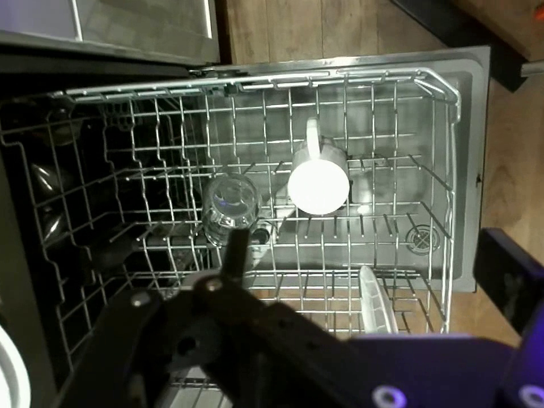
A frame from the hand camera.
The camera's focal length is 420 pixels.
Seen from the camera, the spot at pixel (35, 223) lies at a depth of fifty-seven centimetres.
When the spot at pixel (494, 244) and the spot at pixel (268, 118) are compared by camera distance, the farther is the spot at pixel (268, 118).
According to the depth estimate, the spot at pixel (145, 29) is seventy centimetres from the camera.
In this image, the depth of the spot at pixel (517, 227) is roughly one hundred eighteen centimetres.
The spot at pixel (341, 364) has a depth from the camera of eight centimetres.
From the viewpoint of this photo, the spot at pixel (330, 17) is one hundred eleven centimetres away.
